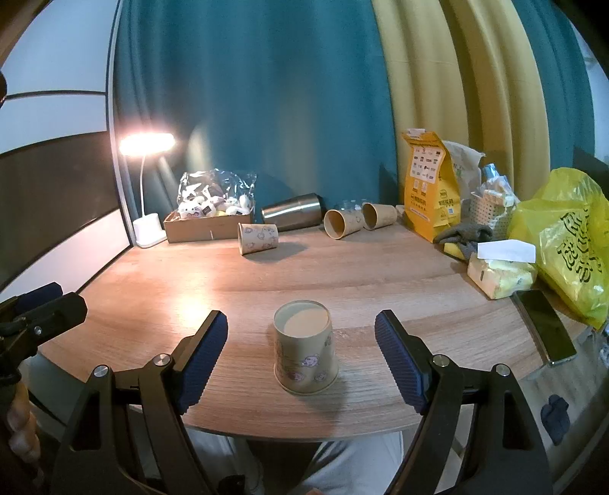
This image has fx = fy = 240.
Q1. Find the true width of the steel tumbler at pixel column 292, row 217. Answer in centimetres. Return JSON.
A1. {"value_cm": 8.2}

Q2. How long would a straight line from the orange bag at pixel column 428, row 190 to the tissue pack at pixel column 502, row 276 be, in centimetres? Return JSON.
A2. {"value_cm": 26.2}

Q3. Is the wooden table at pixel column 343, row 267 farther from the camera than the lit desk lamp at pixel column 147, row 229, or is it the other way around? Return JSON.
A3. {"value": "lit desk lamp"}

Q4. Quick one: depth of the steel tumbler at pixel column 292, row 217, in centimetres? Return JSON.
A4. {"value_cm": 59.3}

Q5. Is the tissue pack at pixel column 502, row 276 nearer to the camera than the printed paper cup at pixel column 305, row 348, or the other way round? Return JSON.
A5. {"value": "printed paper cup"}

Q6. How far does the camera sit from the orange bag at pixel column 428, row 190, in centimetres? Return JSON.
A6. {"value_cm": 46.2}

